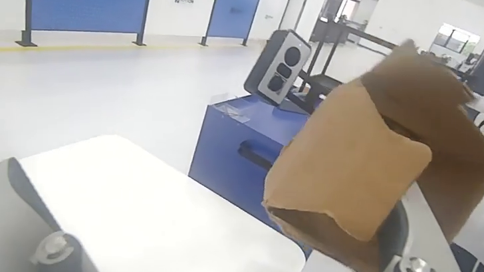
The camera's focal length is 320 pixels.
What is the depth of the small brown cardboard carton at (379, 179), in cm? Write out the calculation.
Actual size ≈ 8.8 cm
Endpoints: (321, 251), (459, 82)
Size in the image = √((459 - 321)² + (251 - 82)²) = 218 px
Distance from the camera = focal length · actual size / size in the image = 320 · 8.8 / 218 = 12.9 cm
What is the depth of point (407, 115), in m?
0.133
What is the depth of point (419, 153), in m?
0.110
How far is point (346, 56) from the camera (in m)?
6.689
